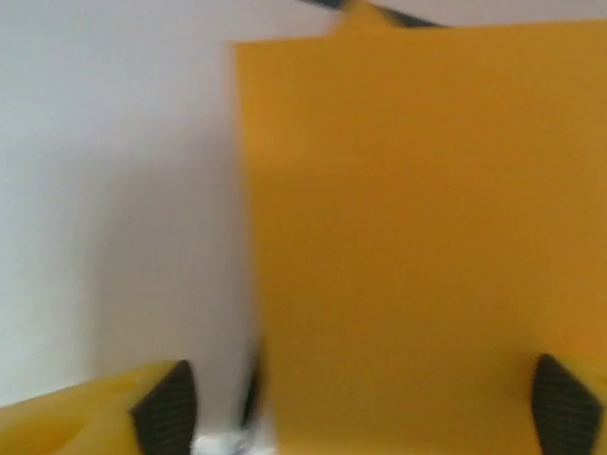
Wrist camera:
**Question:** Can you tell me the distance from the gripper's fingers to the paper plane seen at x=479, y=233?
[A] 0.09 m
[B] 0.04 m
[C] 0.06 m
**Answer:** B

